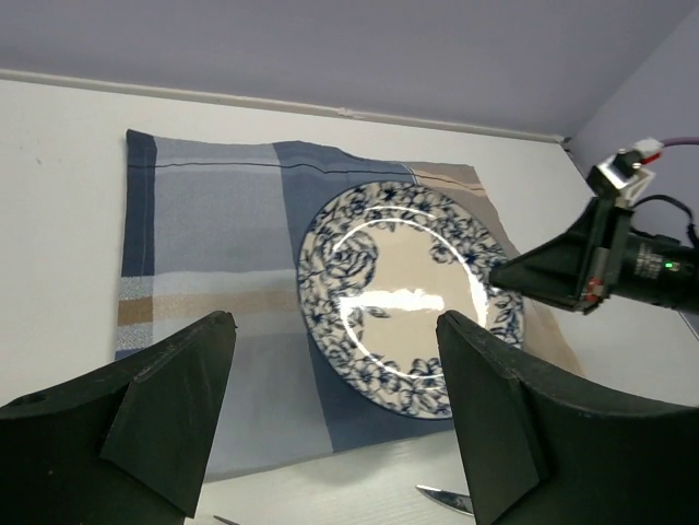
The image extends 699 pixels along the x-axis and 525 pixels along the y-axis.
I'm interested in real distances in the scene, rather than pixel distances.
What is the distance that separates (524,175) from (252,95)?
0.501m

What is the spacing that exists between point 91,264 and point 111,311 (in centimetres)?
5.8

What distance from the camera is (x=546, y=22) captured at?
0.687 metres

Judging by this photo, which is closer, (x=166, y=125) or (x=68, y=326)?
(x=68, y=326)

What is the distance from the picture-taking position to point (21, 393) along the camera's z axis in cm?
34.6

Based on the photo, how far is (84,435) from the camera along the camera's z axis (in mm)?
67

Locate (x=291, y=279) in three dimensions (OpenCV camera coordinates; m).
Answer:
(-0.070, 0.012, 0.486)

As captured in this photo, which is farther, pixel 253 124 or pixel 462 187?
pixel 462 187

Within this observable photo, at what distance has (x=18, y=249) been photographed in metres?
0.408

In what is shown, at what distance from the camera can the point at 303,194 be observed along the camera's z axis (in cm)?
56.1

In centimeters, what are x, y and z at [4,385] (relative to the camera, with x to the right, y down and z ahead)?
(-28.3, 9.5, 34.5)

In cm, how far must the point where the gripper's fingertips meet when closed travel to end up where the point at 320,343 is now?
16.4

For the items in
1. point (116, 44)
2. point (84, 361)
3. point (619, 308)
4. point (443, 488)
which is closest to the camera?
point (84, 361)

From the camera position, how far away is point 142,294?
1.377 ft

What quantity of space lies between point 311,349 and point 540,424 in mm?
390

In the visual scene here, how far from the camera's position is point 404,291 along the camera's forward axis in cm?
36.7

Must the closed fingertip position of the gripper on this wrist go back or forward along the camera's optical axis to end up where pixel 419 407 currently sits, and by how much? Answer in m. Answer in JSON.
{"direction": "forward", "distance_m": 0.160}

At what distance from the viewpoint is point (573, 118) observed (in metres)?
0.905

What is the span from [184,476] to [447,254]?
0.332 metres

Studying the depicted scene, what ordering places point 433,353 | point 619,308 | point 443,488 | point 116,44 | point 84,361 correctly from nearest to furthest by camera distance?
point 433,353 < point 84,361 < point 443,488 < point 116,44 < point 619,308

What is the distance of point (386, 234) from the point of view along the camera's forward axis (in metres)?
0.381

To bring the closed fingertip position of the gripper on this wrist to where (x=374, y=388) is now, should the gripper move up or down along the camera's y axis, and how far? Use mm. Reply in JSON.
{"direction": "down", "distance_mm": 70}

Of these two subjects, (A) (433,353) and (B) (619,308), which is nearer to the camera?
(A) (433,353)

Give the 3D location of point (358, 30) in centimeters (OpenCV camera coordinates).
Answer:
(0.9, -34.9, 62.1)

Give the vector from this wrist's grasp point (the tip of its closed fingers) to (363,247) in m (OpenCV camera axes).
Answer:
(0.015, -0.034, 0.217)

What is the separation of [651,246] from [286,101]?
0.550 metres
